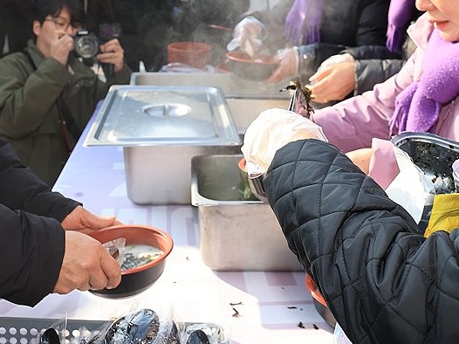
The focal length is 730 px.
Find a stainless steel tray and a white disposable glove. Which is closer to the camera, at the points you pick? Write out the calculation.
Stainless steel tray: at (236, 220), depth ≈ 121.2 cm
White disposable glove: at (274, 136), depth ≈ 90.9 cm
Depths: 90.9 < 121.2
Closer to the camera: white disposable glove
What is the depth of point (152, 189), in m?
1.485
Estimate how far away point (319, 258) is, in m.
0.717
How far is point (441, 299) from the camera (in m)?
0.642
